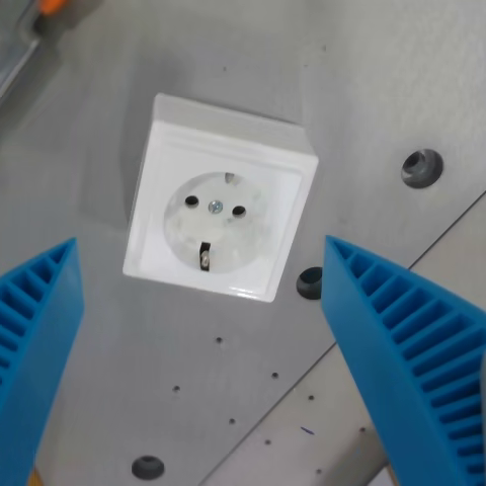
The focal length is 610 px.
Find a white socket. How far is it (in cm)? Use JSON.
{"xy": [227, 177], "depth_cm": 22.3}
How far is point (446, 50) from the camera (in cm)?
25.2
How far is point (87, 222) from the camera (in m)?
0.276
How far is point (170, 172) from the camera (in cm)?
21.7
